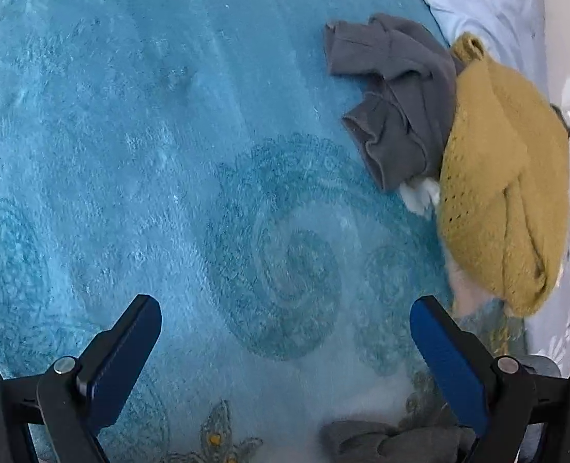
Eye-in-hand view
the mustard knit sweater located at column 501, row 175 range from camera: 241 millimetres.
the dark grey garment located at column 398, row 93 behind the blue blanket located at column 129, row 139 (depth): 94 millimetres.
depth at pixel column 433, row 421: 284 millimetres.
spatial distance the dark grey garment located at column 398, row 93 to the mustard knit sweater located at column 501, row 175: 126 millimetres.
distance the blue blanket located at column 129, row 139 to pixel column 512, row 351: 598 millimetres.
